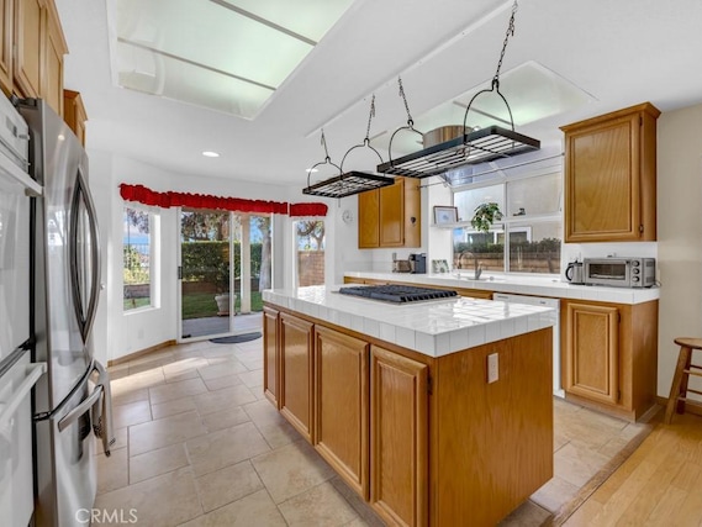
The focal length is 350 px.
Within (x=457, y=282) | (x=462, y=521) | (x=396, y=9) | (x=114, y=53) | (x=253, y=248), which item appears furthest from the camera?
(x=253, y=248)

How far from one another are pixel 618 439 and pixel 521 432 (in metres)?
1.32

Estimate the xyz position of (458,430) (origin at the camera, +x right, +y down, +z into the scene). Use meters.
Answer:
(0.41, 0.64, 1.33)

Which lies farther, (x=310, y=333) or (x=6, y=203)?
(x=310, y=333)

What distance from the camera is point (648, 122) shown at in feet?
8.89

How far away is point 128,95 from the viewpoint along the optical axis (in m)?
2.54

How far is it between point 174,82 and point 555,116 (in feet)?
9.74

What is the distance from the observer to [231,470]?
201 centimetres

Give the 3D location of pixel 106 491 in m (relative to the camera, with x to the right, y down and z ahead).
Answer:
(-1.28, 1.20, 1.83)

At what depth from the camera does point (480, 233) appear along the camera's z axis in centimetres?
446

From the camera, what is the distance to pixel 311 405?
205cm

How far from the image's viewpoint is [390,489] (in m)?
1.46

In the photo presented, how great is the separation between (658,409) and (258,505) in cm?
305

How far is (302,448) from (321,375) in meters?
0.64

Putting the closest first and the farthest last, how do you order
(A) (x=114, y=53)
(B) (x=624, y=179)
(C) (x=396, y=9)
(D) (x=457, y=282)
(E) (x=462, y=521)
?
(E) (x=462, y=521) → (C) (x=396, y=9) → (A) (x=114, y=53) → (B) (x=624, y=179) → (D) (x=457, y=282)

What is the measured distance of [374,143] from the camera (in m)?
3.77

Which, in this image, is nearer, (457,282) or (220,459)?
(220,459)

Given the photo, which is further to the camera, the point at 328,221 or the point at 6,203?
the point at 328,221

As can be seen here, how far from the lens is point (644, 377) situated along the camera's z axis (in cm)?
264

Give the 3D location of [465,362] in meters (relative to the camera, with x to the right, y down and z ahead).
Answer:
(0.45, 0.39, 1.35)

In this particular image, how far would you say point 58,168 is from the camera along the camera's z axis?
4.32ft

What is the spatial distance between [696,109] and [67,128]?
13.2 feet

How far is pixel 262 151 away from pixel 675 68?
136 inches
